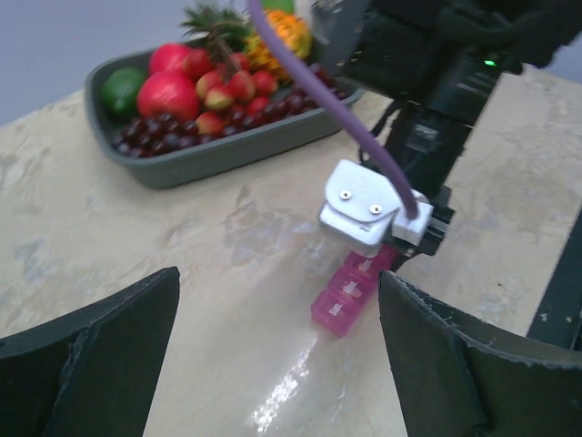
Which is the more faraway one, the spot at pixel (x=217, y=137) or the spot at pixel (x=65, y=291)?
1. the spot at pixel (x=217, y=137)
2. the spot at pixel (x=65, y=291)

1

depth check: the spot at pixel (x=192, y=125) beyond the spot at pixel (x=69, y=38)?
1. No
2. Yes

1

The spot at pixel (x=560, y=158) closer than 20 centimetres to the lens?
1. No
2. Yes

1

